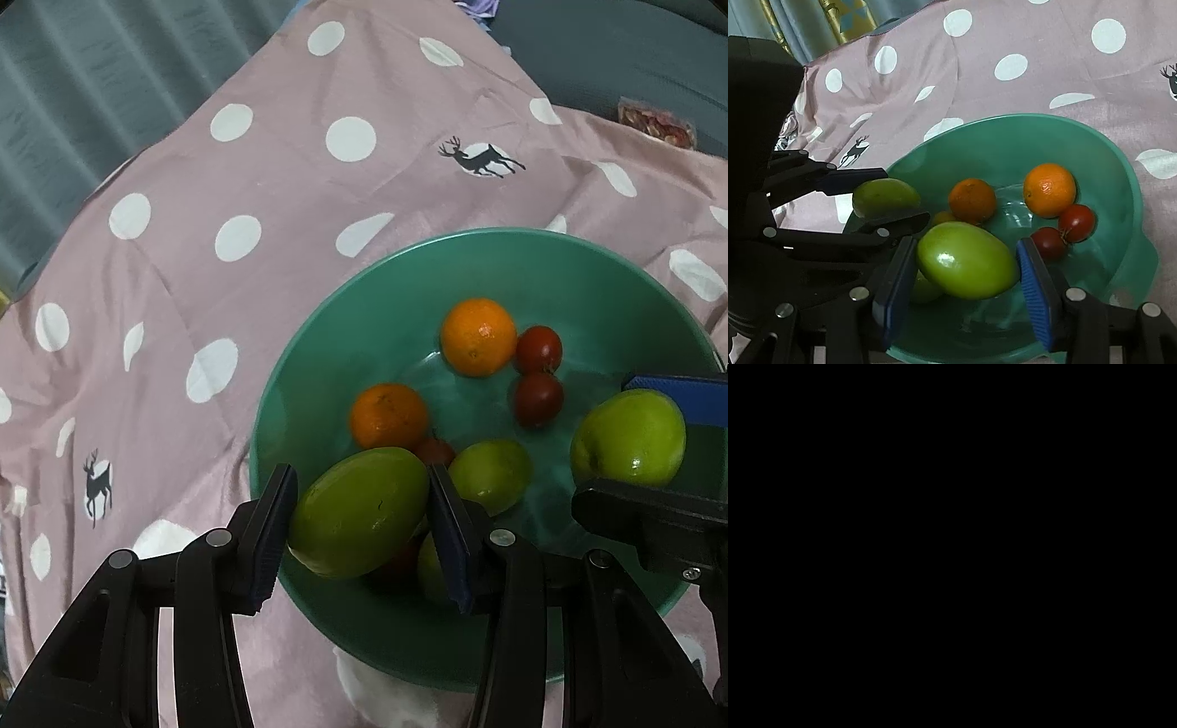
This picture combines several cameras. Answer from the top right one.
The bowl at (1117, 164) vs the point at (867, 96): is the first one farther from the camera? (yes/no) No.
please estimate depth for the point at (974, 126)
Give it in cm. Its depth is about 24.0 centimeters.
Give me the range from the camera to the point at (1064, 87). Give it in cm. 37.4 centimeters or so.
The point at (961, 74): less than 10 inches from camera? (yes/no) No.
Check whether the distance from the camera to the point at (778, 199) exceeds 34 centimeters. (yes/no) No.
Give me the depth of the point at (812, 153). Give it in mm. About 593 millimeters.
